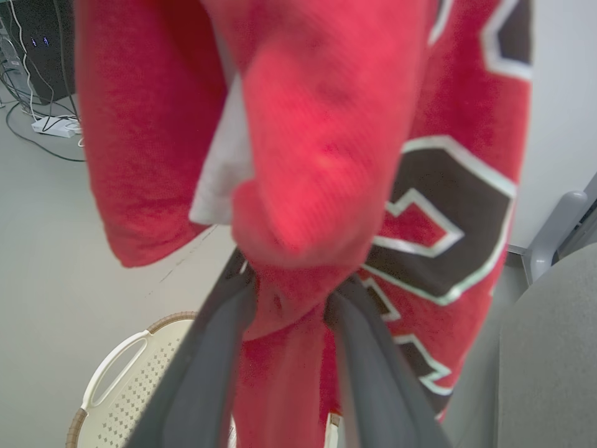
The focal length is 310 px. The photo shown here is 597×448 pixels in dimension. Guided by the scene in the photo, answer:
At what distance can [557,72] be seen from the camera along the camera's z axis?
459 millimetres

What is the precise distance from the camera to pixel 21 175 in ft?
3.300

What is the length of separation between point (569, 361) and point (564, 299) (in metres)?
0.081

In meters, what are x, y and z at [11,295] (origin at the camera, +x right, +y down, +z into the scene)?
(-0.647, 0.161, 0.648)

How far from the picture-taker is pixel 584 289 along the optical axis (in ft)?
1.071

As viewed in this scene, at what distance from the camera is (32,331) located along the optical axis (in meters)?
0.586

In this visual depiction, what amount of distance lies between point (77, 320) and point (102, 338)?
0.277 feet

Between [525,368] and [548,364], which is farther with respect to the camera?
[525,368]

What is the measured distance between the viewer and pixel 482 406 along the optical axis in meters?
0.502

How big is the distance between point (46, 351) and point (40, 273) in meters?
0.232

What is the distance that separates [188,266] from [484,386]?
64.5cm

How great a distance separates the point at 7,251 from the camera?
74.4cm

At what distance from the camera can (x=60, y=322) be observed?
0.603 m

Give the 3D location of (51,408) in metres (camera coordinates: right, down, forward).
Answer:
(-0.417, 0.312, 0.485)

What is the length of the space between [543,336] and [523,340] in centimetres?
4.2

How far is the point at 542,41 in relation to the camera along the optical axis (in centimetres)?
44.4

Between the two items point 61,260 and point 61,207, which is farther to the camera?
point 61,207

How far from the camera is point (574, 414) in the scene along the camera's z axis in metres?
0.260

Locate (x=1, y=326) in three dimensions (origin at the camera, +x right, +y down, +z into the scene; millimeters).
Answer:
(-618, 214, 593)

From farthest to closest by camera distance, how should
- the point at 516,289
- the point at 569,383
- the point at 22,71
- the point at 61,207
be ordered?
the point at 22,71
the point at 61,207
the point at 516,289
the point at 569,383

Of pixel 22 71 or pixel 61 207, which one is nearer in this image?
pixel 61 207

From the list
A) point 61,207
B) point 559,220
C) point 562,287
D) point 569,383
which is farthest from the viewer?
point 61,207

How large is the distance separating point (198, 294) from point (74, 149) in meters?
0.913
